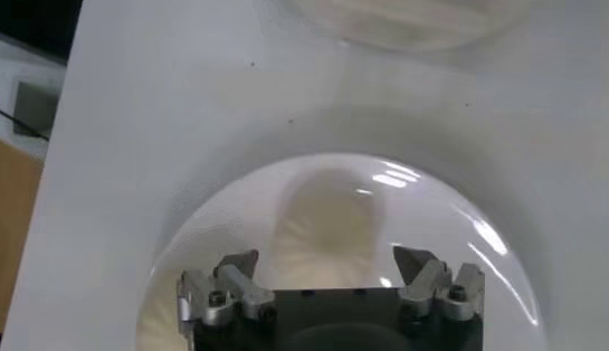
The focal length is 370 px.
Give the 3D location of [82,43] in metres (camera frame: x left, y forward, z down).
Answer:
(0.198, 0.333, -0.118)

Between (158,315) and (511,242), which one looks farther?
(511,242)

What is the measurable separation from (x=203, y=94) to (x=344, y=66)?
0.126 metres

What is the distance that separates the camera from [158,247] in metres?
0.315

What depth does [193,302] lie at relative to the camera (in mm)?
160

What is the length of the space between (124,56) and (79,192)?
0.125 m

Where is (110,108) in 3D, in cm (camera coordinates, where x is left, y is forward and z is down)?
(17.0, 32.7, -5.8)

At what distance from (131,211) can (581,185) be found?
388 mm

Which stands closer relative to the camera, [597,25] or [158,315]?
[158,315]

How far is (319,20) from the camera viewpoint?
12.53 inches

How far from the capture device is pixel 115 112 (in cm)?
32.6

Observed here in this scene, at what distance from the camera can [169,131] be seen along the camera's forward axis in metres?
0.323

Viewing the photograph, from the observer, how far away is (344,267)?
0.272 metres

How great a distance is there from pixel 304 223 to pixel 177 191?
11.9 cm

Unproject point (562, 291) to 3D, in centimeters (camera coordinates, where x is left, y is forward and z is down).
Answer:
(-21.8, 30.0, 9.8)

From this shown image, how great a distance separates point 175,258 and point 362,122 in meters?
0.189

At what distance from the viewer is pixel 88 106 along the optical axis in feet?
1.075

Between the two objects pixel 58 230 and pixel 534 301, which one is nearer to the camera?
pixel 534 301

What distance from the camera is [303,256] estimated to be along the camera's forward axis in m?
0.268

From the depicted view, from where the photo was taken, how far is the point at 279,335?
0.445 feet

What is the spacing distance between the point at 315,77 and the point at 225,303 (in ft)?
0.739
